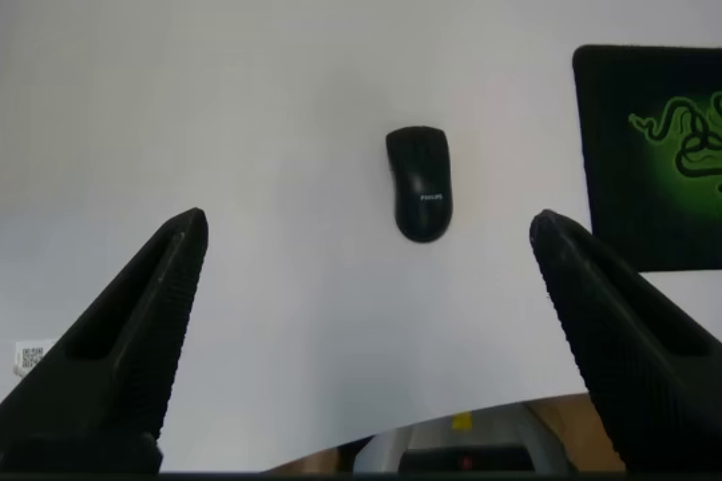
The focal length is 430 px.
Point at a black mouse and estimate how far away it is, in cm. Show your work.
Location: (416, 144)
Endpoints: (415, 127), (429, 241)
Apparent size = √((429 − 415)² + (241 − 127)²) = 115 px
True size ≈ 10.7 cm
Distance from the camera = focal length × true size / apparent size = 430 × 10.7 / 115 = 40.0 cm
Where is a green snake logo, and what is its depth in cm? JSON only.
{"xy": [707, 132], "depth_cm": 46.8}
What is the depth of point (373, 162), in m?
0.424
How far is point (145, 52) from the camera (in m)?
0.418
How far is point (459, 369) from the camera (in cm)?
40.1
